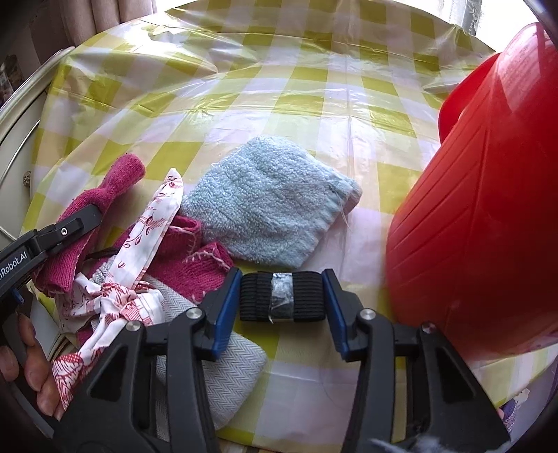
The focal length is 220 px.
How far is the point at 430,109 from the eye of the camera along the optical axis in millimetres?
235

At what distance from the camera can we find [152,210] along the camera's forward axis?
125mm

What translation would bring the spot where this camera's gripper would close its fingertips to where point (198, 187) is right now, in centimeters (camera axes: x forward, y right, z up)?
(0.4, -5.6, 5.6)

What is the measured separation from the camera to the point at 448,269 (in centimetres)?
6.3

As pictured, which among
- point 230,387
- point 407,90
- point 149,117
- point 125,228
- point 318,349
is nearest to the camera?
point 230,387

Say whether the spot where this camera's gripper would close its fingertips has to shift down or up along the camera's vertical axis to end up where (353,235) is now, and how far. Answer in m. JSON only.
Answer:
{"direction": "up", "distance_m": 0.024}

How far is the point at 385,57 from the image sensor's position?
0.943ft

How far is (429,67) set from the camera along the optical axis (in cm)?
26.6

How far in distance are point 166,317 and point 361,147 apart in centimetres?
20.1

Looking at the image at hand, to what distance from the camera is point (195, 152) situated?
7.55 inches

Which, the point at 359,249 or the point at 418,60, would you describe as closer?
the point at 359,249

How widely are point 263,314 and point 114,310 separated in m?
0.08

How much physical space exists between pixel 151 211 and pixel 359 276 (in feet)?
0.46

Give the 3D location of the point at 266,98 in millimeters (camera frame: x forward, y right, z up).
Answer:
(239, -19, 148)

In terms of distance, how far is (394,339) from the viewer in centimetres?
6.0

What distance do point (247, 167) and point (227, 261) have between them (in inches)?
2.37

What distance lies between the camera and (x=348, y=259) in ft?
0.43

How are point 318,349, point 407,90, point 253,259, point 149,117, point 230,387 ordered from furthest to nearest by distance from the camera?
point 407,90, point 149,117, point 253,259, point 318,349, point 230,387

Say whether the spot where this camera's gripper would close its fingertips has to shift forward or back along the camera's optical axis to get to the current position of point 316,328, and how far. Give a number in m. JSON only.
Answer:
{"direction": "back", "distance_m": 0.018}

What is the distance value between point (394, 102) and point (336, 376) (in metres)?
0.31

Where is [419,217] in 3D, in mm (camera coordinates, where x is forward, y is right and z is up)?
(87, 65, -1)

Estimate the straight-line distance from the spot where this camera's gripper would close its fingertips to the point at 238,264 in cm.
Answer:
3.0

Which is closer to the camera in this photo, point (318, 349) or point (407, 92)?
point (318, 349)

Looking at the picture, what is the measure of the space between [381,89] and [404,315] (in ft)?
1.01

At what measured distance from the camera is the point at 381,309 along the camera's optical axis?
113 mm

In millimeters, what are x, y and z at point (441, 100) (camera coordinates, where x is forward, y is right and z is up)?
(251, 273, 200)
